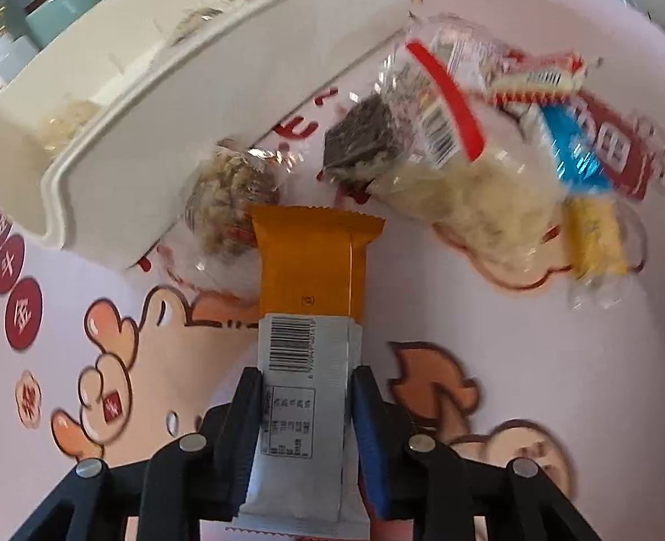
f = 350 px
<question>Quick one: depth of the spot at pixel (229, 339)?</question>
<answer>The spot at pixel (229, 339) sits about 15.9 centimeters away.</answer>
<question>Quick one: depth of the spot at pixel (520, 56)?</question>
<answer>The spot at pixel (520, 56) sits about 21.5 centimeters away.</answer>
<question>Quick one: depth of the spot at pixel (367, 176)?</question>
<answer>The spot at pixel (367, 176) sits about 15.9 centimeters away.</answer>
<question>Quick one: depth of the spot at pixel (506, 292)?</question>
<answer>The spot at pixel (506, 292) sits about 15.1 centimeters away.</answer>
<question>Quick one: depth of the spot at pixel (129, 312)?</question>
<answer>The spot at pixel (129, 312) sits about 17.2 centimeters away.</answer>
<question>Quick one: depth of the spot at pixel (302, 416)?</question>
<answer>The spot at pixel (302, 416) sits about 10.8 centimeters away.</answer>
